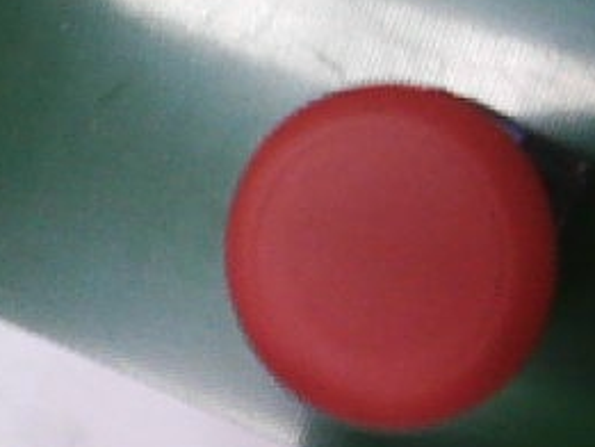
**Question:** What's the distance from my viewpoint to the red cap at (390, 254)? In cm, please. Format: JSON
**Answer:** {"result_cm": 11.2}

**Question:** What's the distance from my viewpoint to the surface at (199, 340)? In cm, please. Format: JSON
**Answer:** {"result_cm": 21.1}

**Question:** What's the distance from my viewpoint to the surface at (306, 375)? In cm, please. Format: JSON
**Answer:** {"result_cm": 11.5}

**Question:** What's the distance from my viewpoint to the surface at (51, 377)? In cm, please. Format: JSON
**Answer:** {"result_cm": 30.0}

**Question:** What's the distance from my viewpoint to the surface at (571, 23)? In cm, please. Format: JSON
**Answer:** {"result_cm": 19.0}

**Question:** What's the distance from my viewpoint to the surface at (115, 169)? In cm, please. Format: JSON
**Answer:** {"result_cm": 21.4}

